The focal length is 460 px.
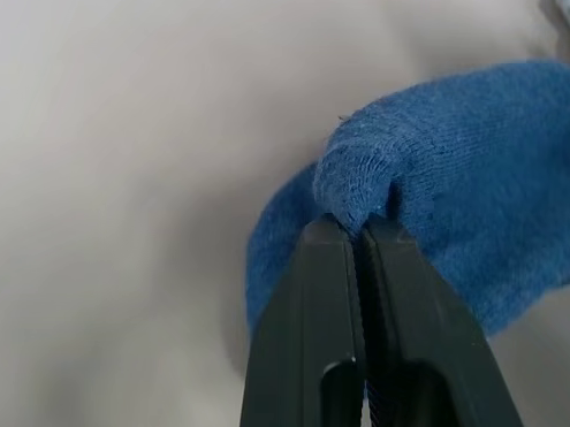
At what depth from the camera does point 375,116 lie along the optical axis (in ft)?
0.345

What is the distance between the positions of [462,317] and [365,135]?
4.7 cm

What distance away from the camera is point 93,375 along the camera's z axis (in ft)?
0.433

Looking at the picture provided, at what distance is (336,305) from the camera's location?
0.066m

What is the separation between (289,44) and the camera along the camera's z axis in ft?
0.657

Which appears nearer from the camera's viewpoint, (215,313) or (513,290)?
(513,290)

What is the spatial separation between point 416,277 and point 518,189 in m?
0.079

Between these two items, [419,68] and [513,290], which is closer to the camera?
[513,290]

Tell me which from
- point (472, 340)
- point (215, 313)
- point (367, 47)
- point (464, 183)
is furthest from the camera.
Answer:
point (367, 47)

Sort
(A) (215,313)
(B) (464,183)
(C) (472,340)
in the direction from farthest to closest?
(A) (215,313) → (B) (464,183) → (C) (472,340)

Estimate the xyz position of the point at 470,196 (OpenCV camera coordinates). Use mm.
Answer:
(49, -5, 117)

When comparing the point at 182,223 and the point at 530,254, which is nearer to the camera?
the point at 530,254

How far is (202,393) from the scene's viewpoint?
0.137 metres

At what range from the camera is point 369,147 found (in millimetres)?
94

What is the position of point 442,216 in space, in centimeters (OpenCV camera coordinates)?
(3.9, 0.1, 11.2)

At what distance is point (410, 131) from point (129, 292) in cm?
9.7

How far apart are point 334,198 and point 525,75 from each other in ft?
0.285

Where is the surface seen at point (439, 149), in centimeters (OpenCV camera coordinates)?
(3.6, -1.5, 10.4)

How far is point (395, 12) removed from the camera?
0.228 meters

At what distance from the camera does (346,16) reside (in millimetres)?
217

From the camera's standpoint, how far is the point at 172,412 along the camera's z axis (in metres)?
0.134

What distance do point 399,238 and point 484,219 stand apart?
0.054 meters

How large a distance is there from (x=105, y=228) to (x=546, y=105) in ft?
0.470
